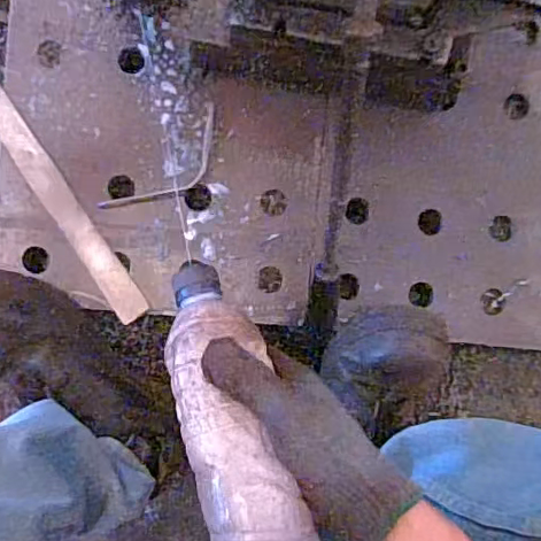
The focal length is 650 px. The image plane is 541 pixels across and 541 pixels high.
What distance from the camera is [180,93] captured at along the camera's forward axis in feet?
2.04

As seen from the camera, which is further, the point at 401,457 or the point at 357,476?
the point at 401,457

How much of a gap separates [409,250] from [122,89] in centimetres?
31.5

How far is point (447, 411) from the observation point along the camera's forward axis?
0.72m

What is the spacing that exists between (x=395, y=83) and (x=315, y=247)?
0.17 metres

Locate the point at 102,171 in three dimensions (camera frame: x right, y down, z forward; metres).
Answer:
(-0.158, -0.093, 0.617)

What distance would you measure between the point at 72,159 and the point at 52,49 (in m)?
0.10

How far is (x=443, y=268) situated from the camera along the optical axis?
64.3cm

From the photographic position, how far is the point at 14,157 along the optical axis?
1.982 feet

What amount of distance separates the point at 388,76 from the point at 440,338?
0.25 metres

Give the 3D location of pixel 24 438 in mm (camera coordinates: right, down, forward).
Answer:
(-188, 128, 481)

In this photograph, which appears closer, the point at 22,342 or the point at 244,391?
the point at 244,391

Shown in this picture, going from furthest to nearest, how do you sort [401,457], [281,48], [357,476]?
[281,48] > [401,457] > [357,476]

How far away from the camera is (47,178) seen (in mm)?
609

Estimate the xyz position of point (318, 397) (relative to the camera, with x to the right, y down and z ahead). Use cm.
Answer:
(2.9, 7.8, 39.0)

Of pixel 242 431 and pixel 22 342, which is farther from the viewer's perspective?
pixel 22 342

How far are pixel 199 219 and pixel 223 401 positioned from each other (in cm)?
27.2

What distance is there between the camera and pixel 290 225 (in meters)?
0.63

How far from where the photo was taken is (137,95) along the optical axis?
24.51 inches

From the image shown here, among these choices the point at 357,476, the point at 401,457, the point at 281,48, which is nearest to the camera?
the point at 357,476

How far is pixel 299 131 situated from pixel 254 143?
1.75 inches

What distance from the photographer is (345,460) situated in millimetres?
368

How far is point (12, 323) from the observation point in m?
0.57
